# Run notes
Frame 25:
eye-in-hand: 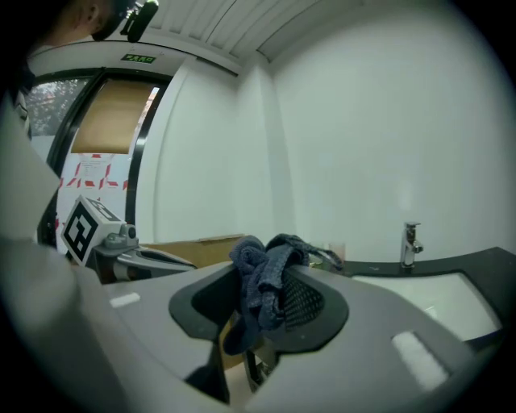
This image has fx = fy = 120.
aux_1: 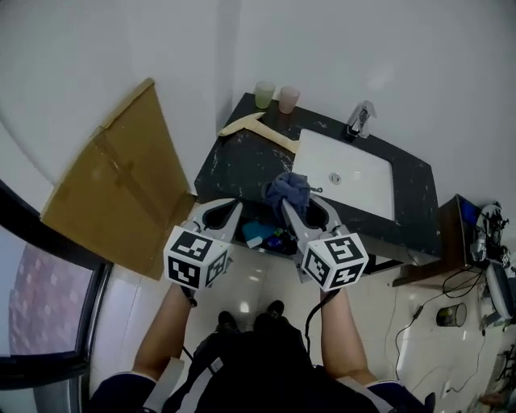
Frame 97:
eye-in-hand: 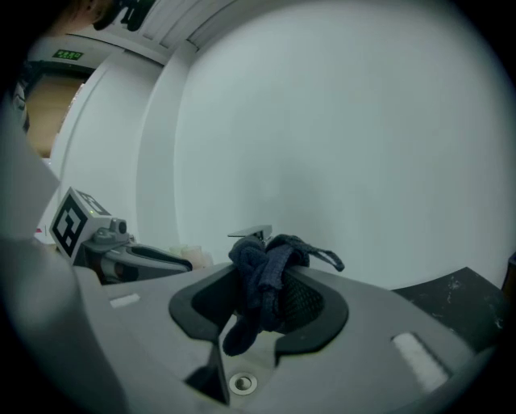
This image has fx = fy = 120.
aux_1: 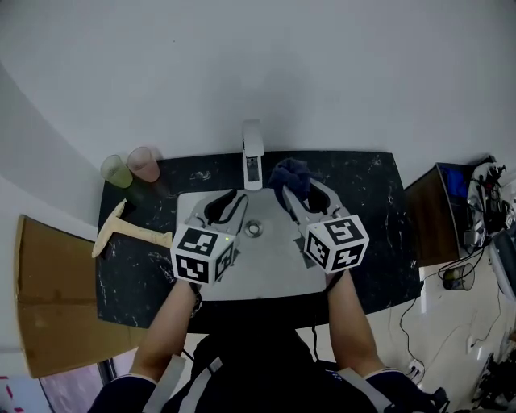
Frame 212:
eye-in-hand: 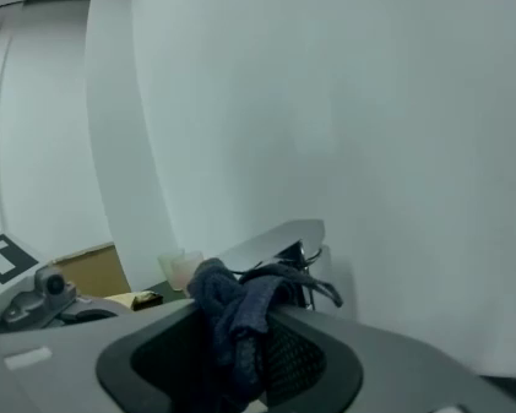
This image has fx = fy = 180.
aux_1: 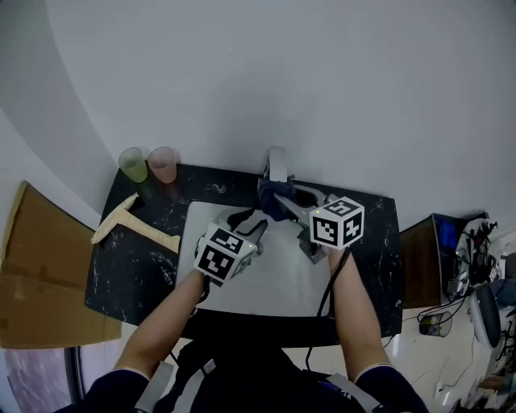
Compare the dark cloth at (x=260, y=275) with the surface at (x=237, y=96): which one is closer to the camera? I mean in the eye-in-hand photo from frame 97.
the dark cloth at (x=260, y=275)
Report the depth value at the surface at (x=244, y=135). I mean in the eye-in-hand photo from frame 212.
approximately 0.264 m
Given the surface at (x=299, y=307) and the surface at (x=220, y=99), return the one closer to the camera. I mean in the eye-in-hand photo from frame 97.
the surface at (x=299, y=307)
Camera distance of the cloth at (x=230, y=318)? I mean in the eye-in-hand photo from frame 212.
approximately 0.086 m
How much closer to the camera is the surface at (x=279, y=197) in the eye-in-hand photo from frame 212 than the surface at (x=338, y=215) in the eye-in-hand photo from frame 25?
0.273 m
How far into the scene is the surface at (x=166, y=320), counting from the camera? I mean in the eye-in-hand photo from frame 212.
approximately 0.070 m
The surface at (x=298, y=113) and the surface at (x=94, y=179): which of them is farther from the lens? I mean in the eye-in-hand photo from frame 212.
the surface at (x=94, y=179)
